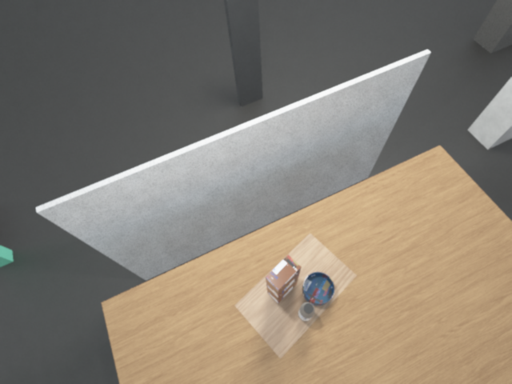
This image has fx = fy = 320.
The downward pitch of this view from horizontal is 62°.
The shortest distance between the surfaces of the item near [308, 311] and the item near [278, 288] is 6.6 cm.
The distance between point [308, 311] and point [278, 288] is 14.7 cm.
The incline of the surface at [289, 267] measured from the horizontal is 0°.
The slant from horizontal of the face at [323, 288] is 0°.
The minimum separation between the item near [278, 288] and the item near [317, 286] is 2.2 cm.
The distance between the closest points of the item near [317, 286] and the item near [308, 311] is 1.6 cm.
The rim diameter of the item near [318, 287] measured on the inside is 10.4 cm.
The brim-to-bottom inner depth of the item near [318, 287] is 5.1 cm.
